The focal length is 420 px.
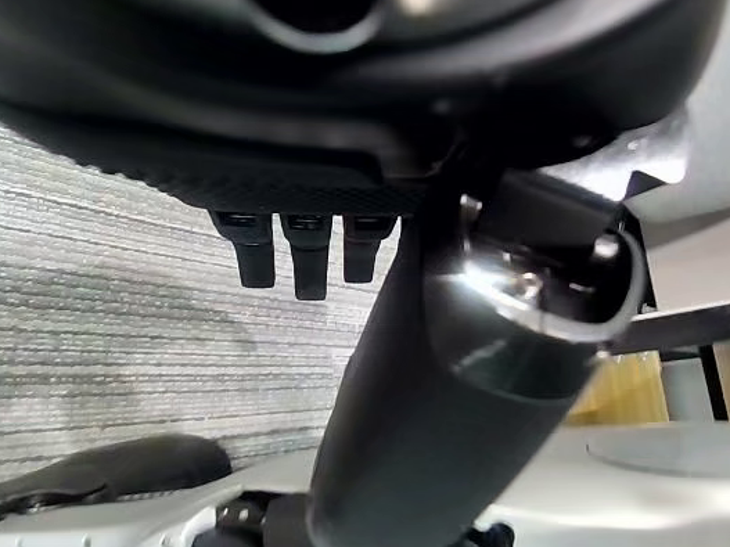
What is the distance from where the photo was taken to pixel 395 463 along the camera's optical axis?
0.229ft

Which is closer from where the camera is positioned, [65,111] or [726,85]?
[65,111]

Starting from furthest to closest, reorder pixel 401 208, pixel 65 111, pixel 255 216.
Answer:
1. pixel 255 216
2. pixel 401 208
3. pixel 65 111

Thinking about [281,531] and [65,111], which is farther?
[281,531]

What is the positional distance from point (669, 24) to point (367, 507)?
3.24 inches

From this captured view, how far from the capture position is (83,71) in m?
0.05

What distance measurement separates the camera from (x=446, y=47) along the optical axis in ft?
0.16

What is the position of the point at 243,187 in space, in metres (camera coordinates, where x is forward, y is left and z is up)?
(0.070, 0.020, 0.014)

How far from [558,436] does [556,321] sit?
0.292 feet

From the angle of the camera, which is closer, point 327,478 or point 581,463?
point 327,478

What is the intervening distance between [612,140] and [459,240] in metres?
0.02

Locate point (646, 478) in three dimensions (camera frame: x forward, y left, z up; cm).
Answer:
(10.3, -7.0, -5.1)

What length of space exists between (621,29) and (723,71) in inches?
23.97

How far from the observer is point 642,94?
0.05 metres

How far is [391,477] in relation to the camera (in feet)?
0.23

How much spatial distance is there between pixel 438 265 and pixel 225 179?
3.5cm

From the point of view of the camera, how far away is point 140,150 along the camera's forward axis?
0.06 meters

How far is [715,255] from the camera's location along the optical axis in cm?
90.4

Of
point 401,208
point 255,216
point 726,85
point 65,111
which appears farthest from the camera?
point 726,85

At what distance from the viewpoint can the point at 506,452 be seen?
6.4 centimetres

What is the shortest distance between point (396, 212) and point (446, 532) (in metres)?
0.06

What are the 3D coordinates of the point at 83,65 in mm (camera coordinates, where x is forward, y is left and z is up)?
(46, 31, 23)

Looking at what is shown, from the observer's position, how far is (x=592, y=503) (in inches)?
3.98
